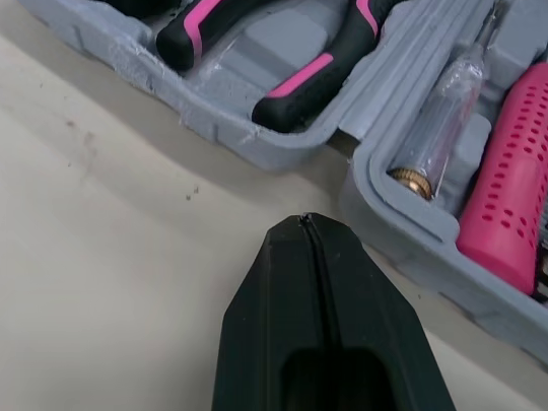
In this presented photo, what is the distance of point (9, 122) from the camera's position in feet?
0.373

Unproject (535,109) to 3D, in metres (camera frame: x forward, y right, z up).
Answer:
(0.133, 0.089, 0.033)

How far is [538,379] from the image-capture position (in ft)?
0.356

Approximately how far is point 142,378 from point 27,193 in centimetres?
5.8

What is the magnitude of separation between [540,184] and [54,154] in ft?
0.472

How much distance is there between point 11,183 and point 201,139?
53mm

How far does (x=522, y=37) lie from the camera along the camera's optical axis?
0.155 metres

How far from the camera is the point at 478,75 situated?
13.9cm

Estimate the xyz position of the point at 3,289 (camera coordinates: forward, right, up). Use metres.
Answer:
(0.095, -0.065, -0.020)

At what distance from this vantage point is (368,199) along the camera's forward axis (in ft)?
0.327

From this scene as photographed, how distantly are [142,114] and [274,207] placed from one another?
0.050 metres

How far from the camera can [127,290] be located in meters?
0.100

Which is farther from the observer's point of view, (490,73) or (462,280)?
(490,73)

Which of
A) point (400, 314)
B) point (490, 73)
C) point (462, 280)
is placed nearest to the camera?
point (400, 314)

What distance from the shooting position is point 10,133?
4.43 inches

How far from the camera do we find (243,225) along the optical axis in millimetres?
113

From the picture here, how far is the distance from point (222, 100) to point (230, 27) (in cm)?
2.9

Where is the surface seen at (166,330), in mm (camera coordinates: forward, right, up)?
(98, -26, -30)

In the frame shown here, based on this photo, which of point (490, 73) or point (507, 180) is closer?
point (507, 180)

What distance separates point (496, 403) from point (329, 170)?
7.8 cm

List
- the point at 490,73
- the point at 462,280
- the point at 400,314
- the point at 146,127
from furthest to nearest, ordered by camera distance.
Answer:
1. the point at 490,73
2. the point at 146,127
3. the point at 462,280
4. the point at 400,314

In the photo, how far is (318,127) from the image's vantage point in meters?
0.109
